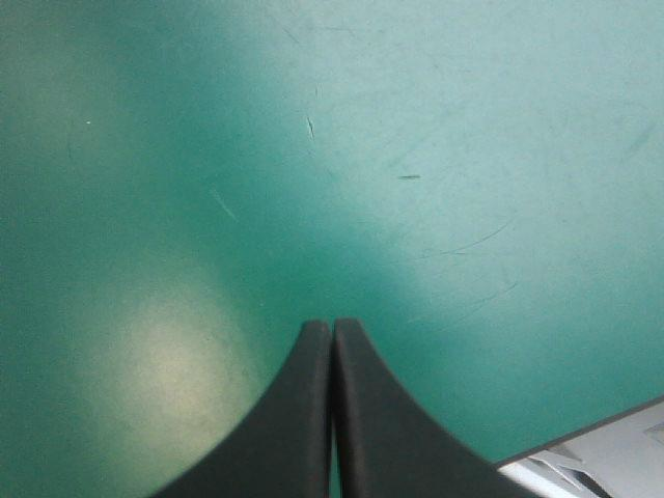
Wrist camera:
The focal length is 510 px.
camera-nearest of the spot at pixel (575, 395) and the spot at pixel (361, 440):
spot at pixel (361, 440)
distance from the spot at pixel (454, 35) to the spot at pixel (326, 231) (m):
0.105
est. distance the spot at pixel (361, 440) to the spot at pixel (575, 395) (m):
0.182
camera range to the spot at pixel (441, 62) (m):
0.230
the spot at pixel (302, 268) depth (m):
0.229
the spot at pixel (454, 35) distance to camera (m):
0.231
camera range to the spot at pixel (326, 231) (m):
0.229
